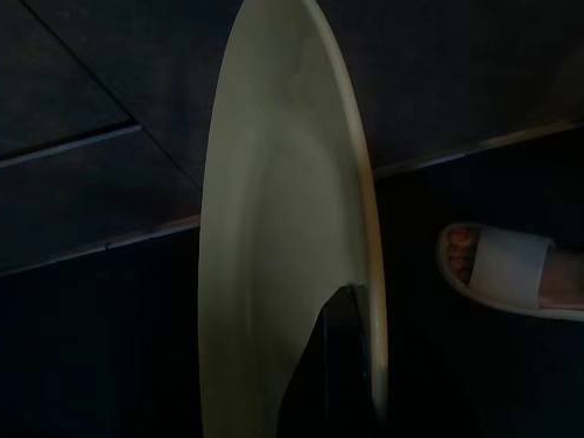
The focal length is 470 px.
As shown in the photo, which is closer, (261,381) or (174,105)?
(261,381)

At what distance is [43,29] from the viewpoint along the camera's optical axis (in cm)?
28.8

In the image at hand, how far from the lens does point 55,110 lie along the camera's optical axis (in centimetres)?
35.8

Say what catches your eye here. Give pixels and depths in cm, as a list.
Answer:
- pale yellow round plate (280, 266): 17.6 cm

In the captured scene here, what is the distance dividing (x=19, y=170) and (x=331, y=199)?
0.39 meters

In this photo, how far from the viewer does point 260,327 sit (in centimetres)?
19.8

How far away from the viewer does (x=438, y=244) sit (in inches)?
24.93

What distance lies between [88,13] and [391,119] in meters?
0.29

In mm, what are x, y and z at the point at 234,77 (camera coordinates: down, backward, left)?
(-51, -173, 21)

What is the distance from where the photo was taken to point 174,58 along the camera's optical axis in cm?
32.9

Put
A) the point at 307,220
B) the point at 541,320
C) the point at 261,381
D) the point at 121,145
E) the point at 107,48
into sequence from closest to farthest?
the point at 307,220 < the point at 261,381 < the point at 107,48 < the point at 121,145 < the point at 541,320

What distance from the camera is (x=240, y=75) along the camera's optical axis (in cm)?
16.9

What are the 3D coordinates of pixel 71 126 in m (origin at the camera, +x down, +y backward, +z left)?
(-0.072, -0.379, 0.172)

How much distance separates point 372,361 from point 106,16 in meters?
0.28

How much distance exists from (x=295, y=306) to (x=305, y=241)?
2.7 centimetres

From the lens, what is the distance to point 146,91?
35.6 cm

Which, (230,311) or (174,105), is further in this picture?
(174,105)

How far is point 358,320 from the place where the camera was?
0.08 metres
